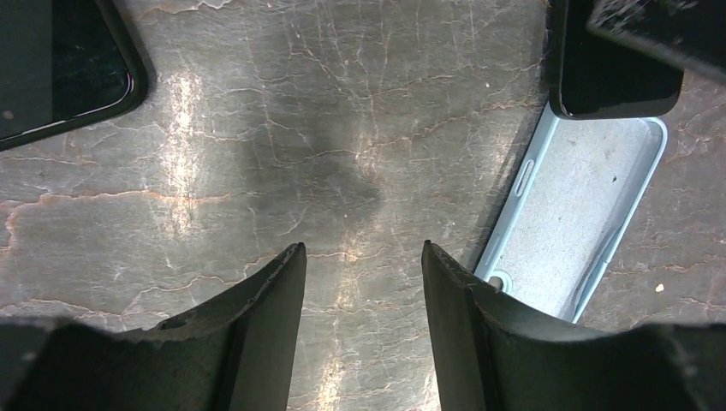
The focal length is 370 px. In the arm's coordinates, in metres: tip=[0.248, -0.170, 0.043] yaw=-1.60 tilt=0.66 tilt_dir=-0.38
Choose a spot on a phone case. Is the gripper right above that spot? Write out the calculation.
Phone case: pixel (591, 157)
Where the gripper would land: (347, 226)
Error right in the picture: about 0.137 m
Error up in the picture: about 0.029 m
Picture right, in the arm's axes = (cos(yaw), sin(yaw)) = (cos(-1.60), sin(-1.60)) = (-0.029, -1.000)
Picture up, in the arm's axes = (-sin(yaw), cos(yaw)) = (1.000, -0.029)
Move = error right * picture right + error up * picture up = 0.137 * (-0.029, -1.000) + 0.029 * (1.000, -0.029) = (0.025, -0.138) m
New position = tip + move = (0.248, -0.170) + (0.025, -0.138) = (0.273, -0.308) m
Length of the move = sqrt(0.025^2 + (-0.138)^2) = 0.140 m
Lined up (within 0.02 m)? 0.140 >= 0.02, so no
